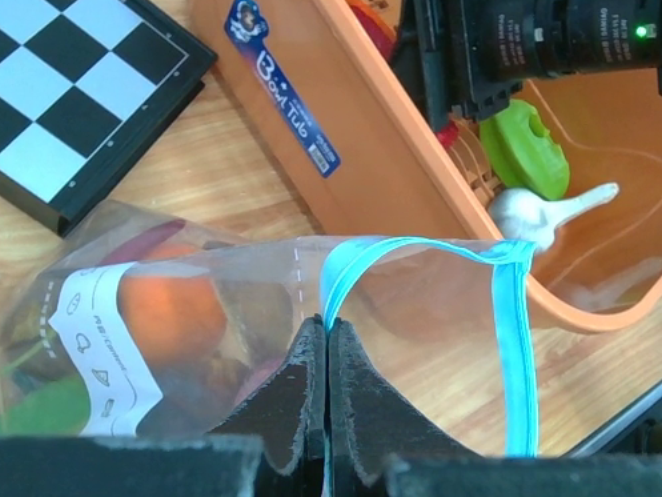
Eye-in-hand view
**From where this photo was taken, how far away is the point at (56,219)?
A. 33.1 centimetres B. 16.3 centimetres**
A.

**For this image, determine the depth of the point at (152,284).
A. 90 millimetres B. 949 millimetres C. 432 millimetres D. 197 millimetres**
D.

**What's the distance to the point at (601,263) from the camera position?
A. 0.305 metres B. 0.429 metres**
B.

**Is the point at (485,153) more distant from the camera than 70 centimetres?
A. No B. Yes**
A.

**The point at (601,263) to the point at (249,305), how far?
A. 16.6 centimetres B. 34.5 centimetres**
B.

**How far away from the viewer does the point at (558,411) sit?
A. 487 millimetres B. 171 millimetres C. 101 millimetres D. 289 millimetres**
A.

